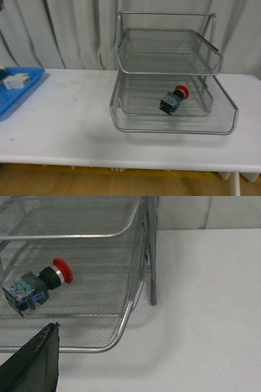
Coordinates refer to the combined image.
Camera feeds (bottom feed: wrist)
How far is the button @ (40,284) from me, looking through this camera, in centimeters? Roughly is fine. 37 cm.
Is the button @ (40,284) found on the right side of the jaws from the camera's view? No.
